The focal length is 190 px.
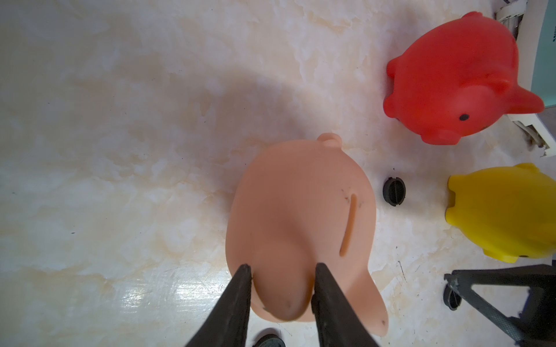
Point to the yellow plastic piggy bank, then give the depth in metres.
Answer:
(505,210), 0.239 metres

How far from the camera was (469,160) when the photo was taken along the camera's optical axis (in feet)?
1.080

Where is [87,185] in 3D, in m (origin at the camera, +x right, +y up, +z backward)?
(-0.141, -0.013, -0.141)

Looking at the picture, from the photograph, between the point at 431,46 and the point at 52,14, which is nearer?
the point at 52,14

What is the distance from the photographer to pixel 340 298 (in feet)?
0.235

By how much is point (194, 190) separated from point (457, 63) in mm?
259

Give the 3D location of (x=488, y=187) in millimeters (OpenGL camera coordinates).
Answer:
(278, -27, -259)

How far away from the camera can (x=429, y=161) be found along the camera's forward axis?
11.41 inches

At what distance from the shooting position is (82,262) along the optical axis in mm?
141

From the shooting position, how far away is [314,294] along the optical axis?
89mm

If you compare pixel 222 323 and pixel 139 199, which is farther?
pixel 139 199

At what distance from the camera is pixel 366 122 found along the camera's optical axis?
242 millimetres

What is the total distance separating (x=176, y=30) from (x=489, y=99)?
27.7 cm

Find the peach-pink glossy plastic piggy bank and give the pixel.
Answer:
[300, 210]

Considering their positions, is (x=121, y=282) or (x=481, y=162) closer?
(x=121, y=282)

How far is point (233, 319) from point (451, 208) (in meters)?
0.362

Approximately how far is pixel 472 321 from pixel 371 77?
0.426m

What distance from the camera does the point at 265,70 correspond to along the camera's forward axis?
192 mm

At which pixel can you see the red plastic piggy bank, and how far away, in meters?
[451, 81], 0.179 meters

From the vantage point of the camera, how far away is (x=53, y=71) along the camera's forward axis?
0.134 m
